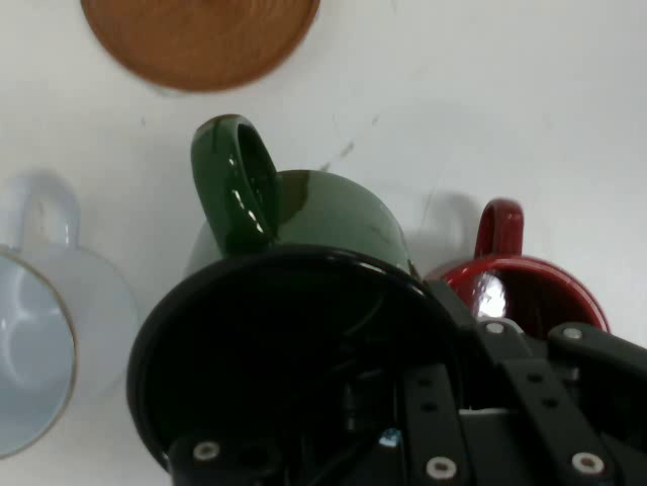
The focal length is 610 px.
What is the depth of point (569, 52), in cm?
37.6
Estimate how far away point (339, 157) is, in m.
0.382
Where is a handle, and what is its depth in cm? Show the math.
Position in the image: (501, 218)
Edge pixels: (498, 253), (501, 199)
Apparent size = √((501 − 498)² + (253 − 199)²) = 54 px
Actual size ≈ 3.1 cm
Distance = focal length × actual size / apparent size = 610 × 3.1 / 54 = 35.0 cm
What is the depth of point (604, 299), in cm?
37.7
